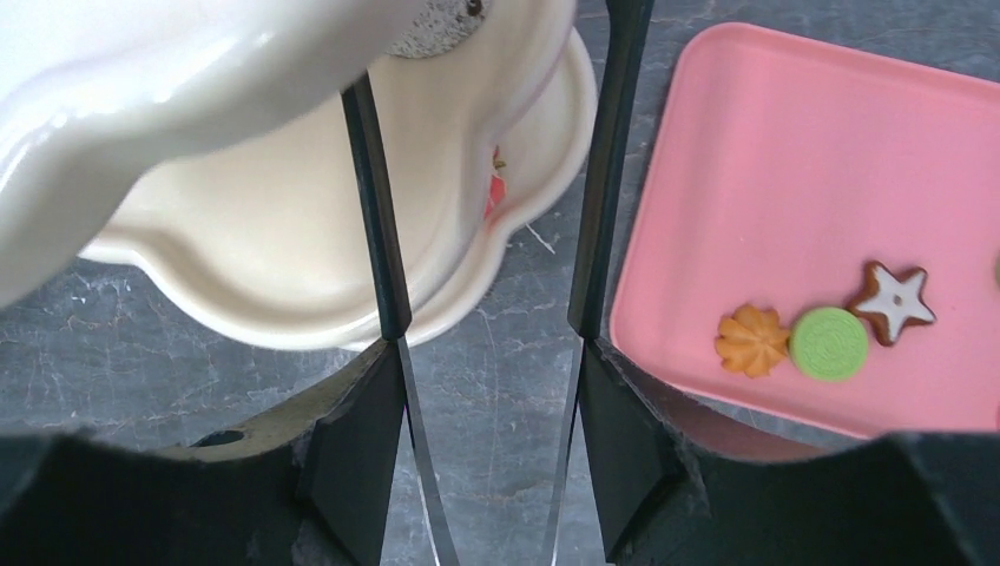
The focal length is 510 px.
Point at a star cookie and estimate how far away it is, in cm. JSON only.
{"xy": [887, 303], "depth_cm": 29.6}
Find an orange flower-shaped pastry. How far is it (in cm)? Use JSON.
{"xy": [751, 344], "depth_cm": 29.8}
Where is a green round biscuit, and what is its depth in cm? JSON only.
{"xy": [828, 347], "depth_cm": 29.9}
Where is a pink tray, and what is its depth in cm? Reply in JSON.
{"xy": [824, 170], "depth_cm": 30.7}
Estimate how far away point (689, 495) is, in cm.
6.4
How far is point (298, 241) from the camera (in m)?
0.192
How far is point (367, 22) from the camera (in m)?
0.072
